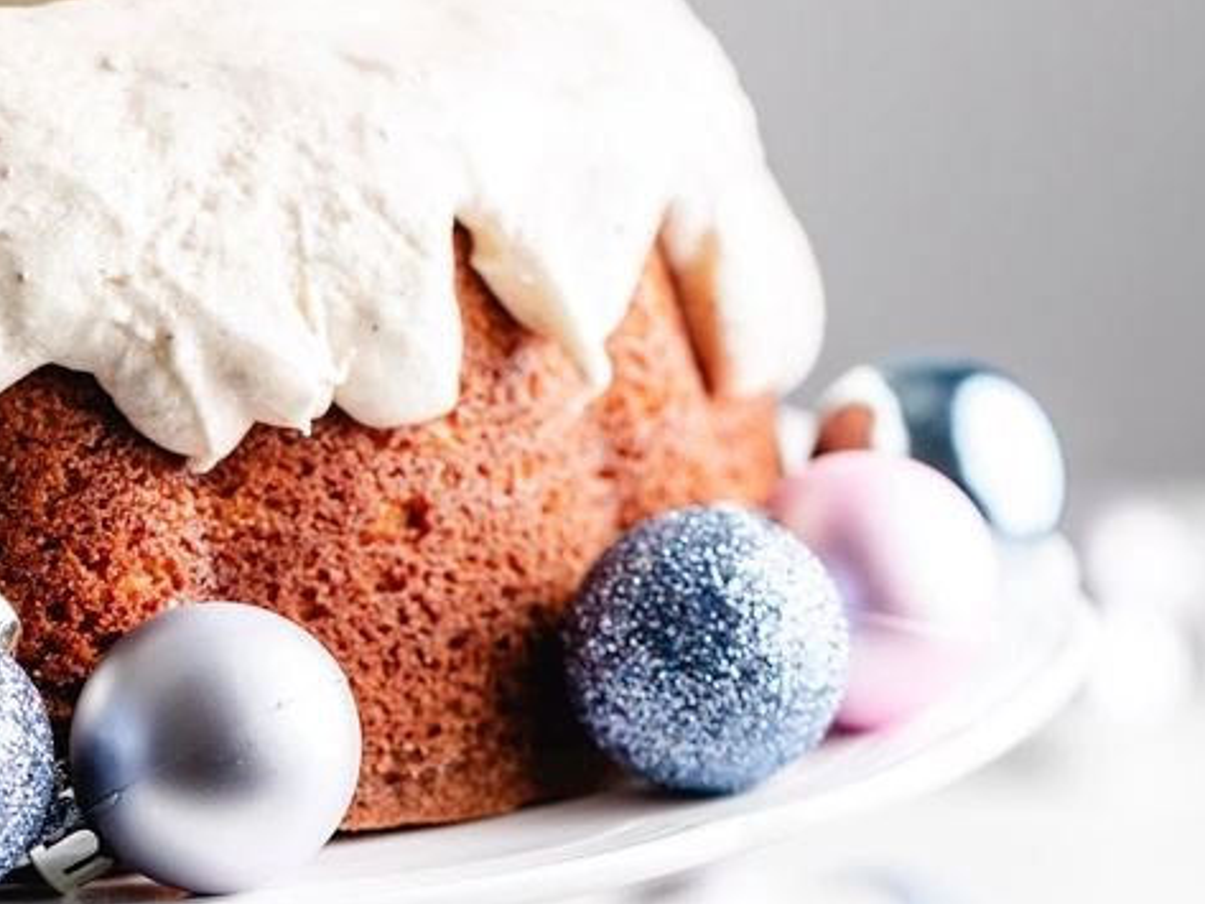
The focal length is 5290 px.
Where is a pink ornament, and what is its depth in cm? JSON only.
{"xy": [898, 574], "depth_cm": 61.9}
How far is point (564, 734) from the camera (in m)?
0.613
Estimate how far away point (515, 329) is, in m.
0.608
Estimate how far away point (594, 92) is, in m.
0.618
